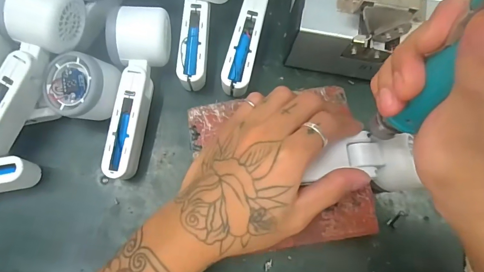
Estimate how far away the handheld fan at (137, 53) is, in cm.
32.4
